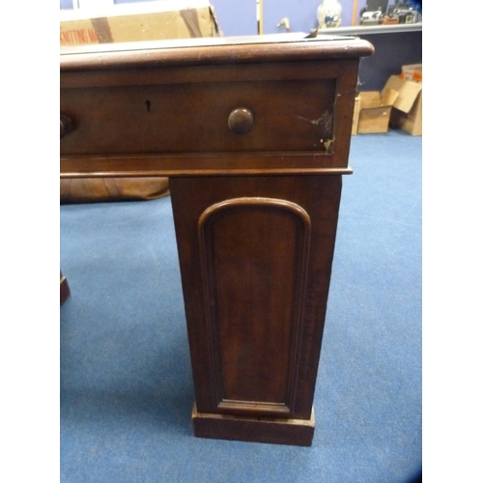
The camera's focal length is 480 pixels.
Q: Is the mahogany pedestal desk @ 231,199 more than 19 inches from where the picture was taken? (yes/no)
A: yes
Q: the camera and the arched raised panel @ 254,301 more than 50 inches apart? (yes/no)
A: no
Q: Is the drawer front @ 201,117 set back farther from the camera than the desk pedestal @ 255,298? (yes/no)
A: no
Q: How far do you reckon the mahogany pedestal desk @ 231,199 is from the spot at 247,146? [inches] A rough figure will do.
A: 4
